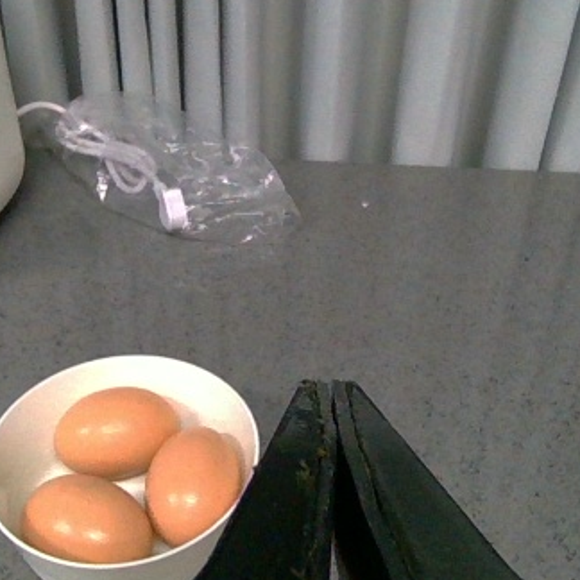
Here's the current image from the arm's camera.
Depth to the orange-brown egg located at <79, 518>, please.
~284 mm

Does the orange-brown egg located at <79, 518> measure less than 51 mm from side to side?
yep

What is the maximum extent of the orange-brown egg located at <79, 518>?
~54 mm

